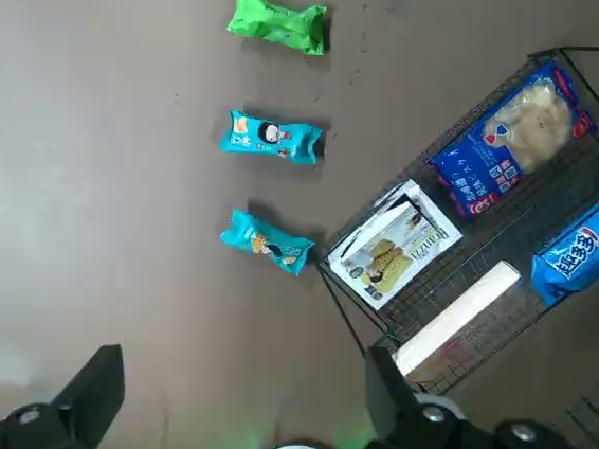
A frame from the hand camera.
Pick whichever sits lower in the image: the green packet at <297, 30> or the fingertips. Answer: The fingertips are lower in the image.
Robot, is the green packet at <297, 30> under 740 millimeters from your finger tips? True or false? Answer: True.
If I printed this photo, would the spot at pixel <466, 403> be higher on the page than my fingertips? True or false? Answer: False.
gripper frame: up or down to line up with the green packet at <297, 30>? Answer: For pointing at the green packet at <297, 30>, the required vertical shift in gripper coordinates is up.
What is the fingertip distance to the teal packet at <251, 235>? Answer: The fingertips are 397 millimeters from the teal packet at <251, 235>.
